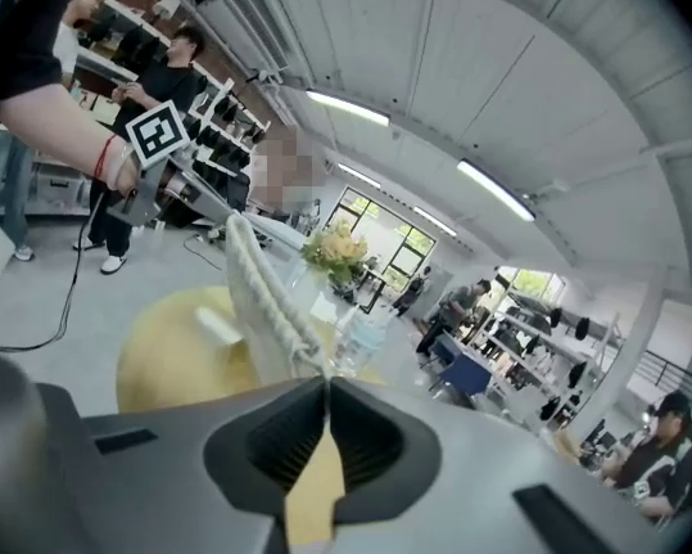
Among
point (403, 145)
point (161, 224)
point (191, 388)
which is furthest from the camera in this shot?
point (403, 145)

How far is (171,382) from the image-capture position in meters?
0.182

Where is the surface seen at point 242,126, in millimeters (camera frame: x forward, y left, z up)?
(2158, 1461, 2187)

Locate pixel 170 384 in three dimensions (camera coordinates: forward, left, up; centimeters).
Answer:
(17.7, 23.1, -14.4)

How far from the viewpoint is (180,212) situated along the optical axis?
22.5cm

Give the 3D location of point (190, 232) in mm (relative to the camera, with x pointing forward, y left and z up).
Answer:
(2316, 2273, 679)

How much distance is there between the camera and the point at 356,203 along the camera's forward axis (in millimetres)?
5096

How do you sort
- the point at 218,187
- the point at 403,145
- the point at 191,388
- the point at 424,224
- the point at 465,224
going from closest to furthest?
the point at 191,388, the point at 218,187, the point at 403,145, the point at 465,224, the point at 424,224

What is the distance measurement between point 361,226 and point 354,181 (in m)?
1.272

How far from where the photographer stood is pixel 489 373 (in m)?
2.019

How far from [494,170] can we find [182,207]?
3.283 m

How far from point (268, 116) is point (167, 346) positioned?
4701 millimetres

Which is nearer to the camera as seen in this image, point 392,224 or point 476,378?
point 476,378

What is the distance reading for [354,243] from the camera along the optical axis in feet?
1.407

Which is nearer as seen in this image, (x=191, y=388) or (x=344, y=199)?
(x=191, y=388)

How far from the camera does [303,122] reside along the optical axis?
3.840 meters

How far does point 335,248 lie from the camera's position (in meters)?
0.418

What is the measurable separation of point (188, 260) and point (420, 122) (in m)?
3.406

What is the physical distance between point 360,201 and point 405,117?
2881 millimetres

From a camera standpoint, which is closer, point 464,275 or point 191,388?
point 191,388

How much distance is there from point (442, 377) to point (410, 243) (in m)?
3.713

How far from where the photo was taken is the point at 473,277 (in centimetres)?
497.1

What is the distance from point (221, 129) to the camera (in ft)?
6.007
